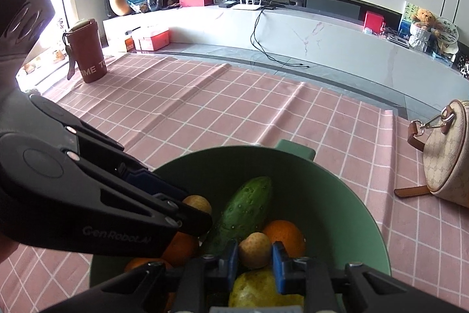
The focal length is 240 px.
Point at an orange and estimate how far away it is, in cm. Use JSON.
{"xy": [280, 231], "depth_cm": 18.4}
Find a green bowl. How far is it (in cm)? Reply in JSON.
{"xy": [341, 232], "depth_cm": 17.9}
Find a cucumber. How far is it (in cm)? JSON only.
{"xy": [244, 216], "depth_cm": 17.9}
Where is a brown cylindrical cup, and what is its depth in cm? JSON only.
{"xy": [83, 40], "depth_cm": 36.9}
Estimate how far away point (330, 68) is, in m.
1.36
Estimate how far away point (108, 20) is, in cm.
165.0
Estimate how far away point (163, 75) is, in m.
0.44
